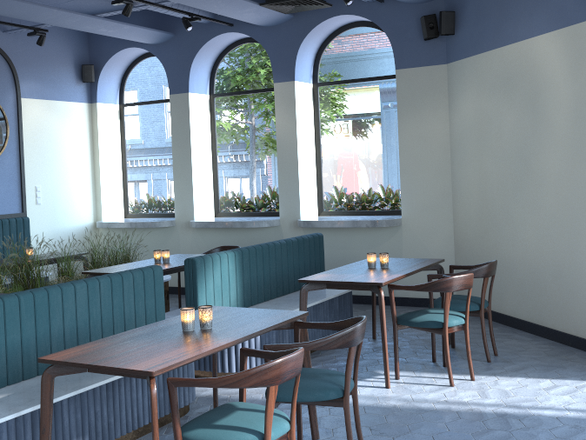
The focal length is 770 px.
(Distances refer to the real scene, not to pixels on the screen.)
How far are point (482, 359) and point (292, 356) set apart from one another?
132 inches

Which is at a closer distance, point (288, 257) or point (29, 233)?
point (288, 257)

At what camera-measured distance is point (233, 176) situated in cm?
1041

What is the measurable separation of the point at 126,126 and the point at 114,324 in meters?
6.62

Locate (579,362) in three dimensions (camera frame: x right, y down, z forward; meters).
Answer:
(2.23, 1.10, 6.13)

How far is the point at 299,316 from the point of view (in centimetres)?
446

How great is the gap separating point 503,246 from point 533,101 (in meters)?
1.47

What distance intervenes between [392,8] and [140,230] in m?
4.57

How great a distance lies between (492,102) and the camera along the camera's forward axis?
7.56 metres

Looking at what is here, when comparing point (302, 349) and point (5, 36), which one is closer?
point (302, 349)

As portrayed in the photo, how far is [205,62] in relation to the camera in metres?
10.2

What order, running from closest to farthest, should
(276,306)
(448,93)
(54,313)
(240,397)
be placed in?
(240,397) → (54,313) → (276,306) → (448,93)

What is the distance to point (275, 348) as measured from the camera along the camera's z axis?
12.8 feet

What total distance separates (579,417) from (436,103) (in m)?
4.43

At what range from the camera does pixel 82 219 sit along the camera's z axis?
10734 millimetres

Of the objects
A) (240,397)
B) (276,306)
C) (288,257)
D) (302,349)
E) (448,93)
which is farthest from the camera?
(448,93)

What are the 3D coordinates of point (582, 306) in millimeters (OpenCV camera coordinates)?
(2387, 711, 6483)

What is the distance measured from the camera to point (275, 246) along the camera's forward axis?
6959mm

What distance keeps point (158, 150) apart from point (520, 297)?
5.72 metres

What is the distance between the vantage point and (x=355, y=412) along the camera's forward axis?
4.23 metres

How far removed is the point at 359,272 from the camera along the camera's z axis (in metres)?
6.17

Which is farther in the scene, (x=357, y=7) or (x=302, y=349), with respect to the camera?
(x=357, y=7)

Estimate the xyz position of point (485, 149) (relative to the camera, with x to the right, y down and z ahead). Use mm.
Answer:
(1928, -712, 7755)
